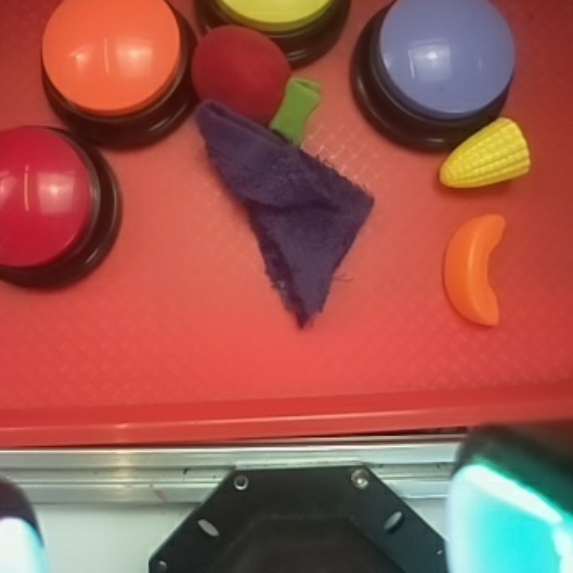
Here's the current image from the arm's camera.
Grasp planning: width of the yellow ridged corn-shaped toy at (484, 155)? -> 0.026 m.
How far off is the yellow ridged corn-shaped toy at (484, 155) from whoever took this picture? -> 0.271 m.
Estimate the physical length of the yellow ridged corn-shaped toy at (484, 155) from the picture. -> 0.046 m.
Looking at this photo, what's the depth of the crumpled purple knitted cloth at (289, 211)? -> 0.273 m.
How distant is the crumpled purple knitted cloth at (289, 211) from the red plastic tray at (164, 359)? -> 0.102 m.
